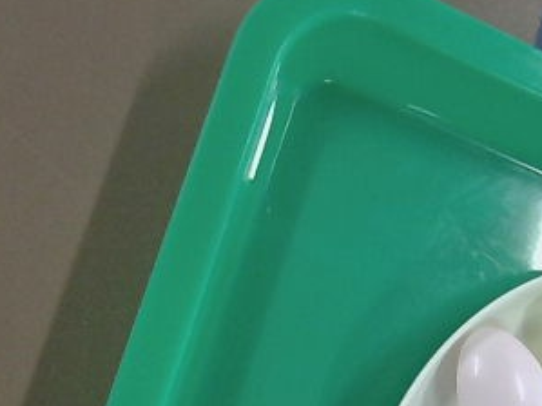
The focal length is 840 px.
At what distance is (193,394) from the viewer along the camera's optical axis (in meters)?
0.247

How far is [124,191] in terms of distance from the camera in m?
0.253

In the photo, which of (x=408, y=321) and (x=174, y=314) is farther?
(x=408, y=321)

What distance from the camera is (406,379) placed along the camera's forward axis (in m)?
0.262

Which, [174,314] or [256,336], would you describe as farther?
[256,336]

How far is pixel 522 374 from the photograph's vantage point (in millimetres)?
250

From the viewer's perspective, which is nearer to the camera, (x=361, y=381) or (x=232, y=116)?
(x=232, y=116)

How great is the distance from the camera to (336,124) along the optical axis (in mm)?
268

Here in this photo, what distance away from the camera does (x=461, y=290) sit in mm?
270

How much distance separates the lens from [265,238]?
25.9cm

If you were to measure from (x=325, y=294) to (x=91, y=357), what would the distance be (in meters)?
0.072

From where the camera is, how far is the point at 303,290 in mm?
259

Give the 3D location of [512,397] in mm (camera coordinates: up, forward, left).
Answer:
(-60, 249, -74)

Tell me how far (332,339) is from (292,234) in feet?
0.115

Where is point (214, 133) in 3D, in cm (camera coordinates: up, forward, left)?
(1.8, 23.0, 1.5)

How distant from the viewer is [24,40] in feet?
0.830

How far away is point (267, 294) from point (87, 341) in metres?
0.054

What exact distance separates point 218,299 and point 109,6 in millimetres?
92

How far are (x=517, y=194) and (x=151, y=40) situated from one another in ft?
0.419

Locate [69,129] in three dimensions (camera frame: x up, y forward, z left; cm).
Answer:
(2.1, 25.2, 5.7)

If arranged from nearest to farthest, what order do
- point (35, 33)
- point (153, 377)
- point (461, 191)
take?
point (153, 377), point (35, 33), point (461, 191)

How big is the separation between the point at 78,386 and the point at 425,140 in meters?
0.131

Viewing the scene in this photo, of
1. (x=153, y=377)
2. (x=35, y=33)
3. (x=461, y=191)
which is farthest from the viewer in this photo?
(x=461, y=191)
